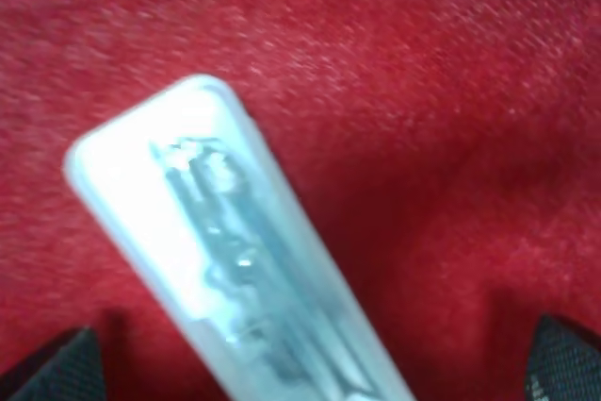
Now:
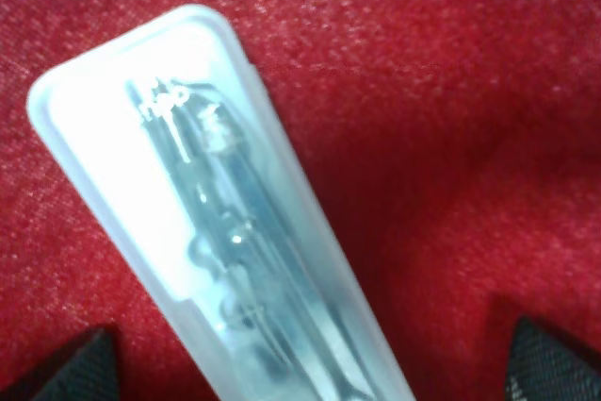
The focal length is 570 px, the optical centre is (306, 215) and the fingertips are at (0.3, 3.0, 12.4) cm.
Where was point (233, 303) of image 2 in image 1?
[243, 318]
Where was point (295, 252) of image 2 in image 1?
[295, 269]
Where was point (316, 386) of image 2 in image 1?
[320, 385]
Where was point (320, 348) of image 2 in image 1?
[322, 352]
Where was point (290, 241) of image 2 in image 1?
[290, 260]
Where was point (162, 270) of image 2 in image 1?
[181, 293]
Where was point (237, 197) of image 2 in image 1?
[243, 227]
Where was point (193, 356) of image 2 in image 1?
[211, 365]
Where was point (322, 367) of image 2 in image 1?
[325, 369]
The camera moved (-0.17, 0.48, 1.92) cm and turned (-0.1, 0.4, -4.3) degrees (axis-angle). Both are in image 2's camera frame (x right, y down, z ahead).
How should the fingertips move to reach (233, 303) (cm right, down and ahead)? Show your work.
In image 1: (243, 318)
Lens distortion: small
Without the rotation = (243, 318) rotated by (0.1, -0.4, 4.3) degrees = (231, 312)
Parallax in y = 312 - 303 = 9 px, too small to triangulate
Depth ~ 11.2 cm
Right of the camera = (x - centre x) * depth / focal length = (233 - 306) * 11.2 / 570 = -1.4 cm
Down from the camera = (y - centre y) * depth / focal length = (303 - 215) * 11.2 / 570 = 1.7 cm
From the fingertips = (right, down, depth) - fingertips = (-1.4, 1.7, 11.2) - (0.3, 3.0, 12.4) = (-1.7, -1.3, -1.2) cm
If I closed now, would that point be between the fingertips? maybe
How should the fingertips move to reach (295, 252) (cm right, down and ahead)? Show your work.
In image 1: (295, 269)
Lens distortion: small
Without the rotation = (295, 269) rotated by (0.1, -0.4, 4.3) degrees = (287, 267)
Parallax in y = 267 - 252 = 15 px
Pixels from centre = 267 - 215 = 52 px
Depth = (focal length * move down - pixels from centre * move ahead) / parallax = (570 * 0.48 - 52 * 1.92) / 15 = (273.6 - 99.84) / 15 = 173.76 / 15 = 11.6 cm
Right of the camera = (x - centre x) * depth / focal length = (295 - 306) * 11.6 / 570 = -0.2 cm
Down from the camera = (y - centre y) * depth / focal length = (252 - 215) * 11.6 / 570 = 0.8 cm
From the fingertips = (right, down, depth) - fingertips = (-0.2, 0.8, 11.6) - (0.3, 3.0, 12.4) = (-0.5, -2.2, -0.8) cm
If I closed now, would that point be between the fingertips? no
